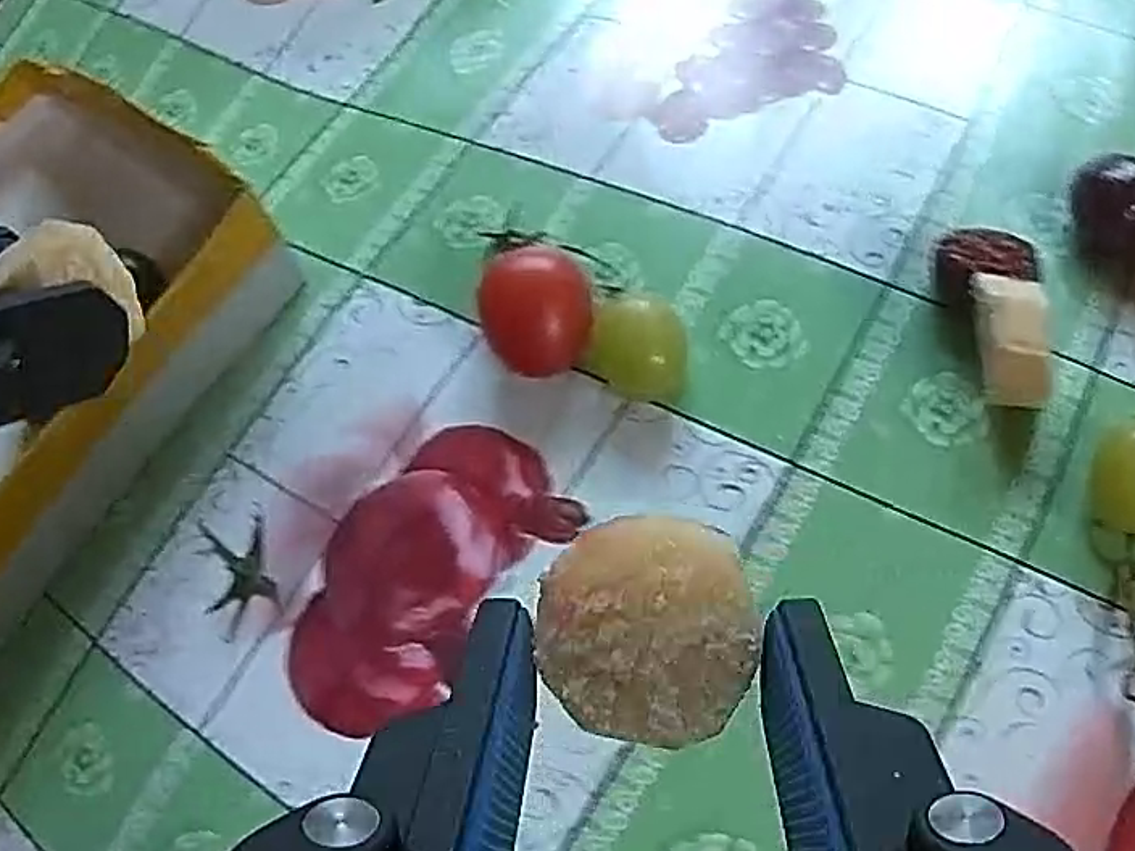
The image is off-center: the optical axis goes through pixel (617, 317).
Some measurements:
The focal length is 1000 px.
Question: xyz of the plum relative to the camera, in mm, axes x right, y down, z forward.
Answer: 132, -47, 243

Question: Compute the position of the green grape relative to the camera in mm. Axis convention: x right, y down, z forward.
Answer: 2, -8, 246

Question: Give the 3D coordinates of the pale chunk relative to the camera origin, in mm, with the axis convention x right, y down, z forward.
Answer: 88, -10, 218

Question: quick one: x, y, z of the dark date from the camera in mm? axes x right, y down, z forward.
Answer: 90, -31, 242

